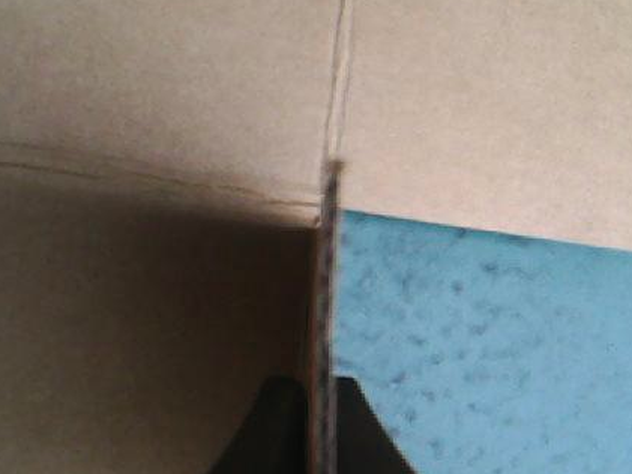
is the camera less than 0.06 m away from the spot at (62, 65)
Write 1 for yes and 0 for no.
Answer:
0
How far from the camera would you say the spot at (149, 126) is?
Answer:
0.155 m.
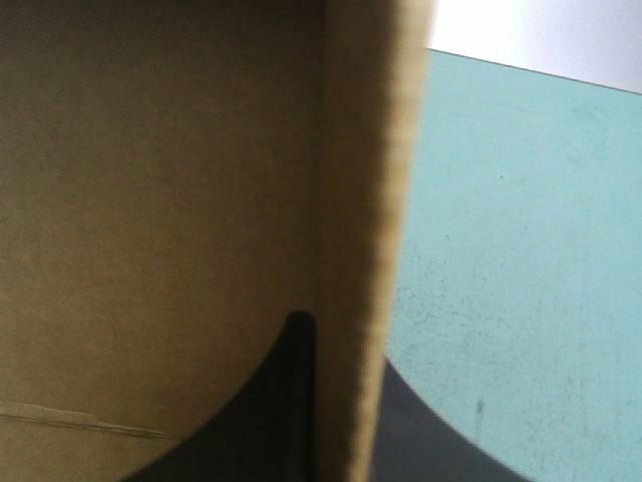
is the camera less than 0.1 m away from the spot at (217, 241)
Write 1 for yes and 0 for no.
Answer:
0
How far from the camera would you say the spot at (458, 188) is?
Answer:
0.477 m.
